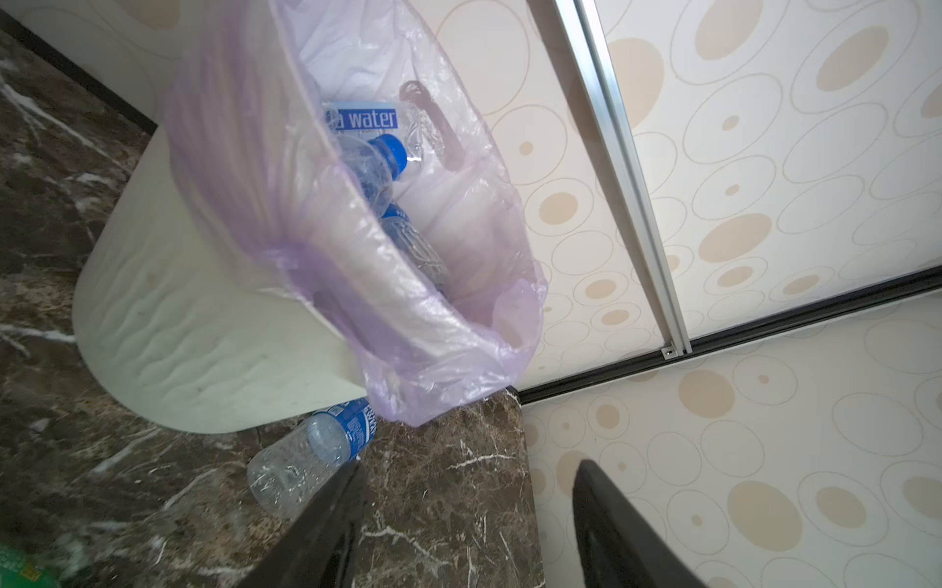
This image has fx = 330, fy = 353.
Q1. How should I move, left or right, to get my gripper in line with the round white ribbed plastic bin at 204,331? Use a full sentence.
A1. Relative to the gripper, the round white ribbed plastic bin at 204,331 is on the left.

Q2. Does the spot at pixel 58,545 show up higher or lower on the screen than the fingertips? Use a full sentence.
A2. In the picture, the spot at pixel 58,545 appears lower than the fingertips.

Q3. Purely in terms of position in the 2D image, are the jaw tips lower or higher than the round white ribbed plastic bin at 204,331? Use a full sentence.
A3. In the 2D image, the jaw tips appear lower than the round white ribbed plastic bin at 204,331.

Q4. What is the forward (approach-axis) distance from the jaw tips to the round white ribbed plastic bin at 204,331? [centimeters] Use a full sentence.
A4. For the fingertips to be even with the round white ribbed plastic bin at 204,331, the arm must advance 9.2 centimeters.

